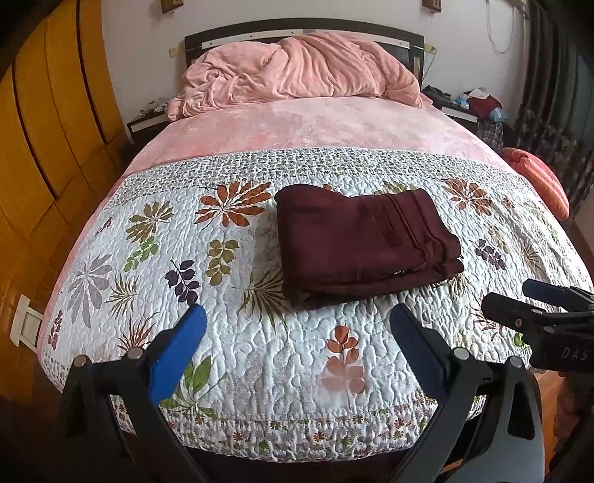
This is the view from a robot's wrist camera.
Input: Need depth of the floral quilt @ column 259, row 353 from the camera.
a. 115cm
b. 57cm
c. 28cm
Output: c
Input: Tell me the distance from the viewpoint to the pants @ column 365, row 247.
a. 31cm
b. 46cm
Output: a
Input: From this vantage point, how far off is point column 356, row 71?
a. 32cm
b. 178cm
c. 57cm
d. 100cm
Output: d
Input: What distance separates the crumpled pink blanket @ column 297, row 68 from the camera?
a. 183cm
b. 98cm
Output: b
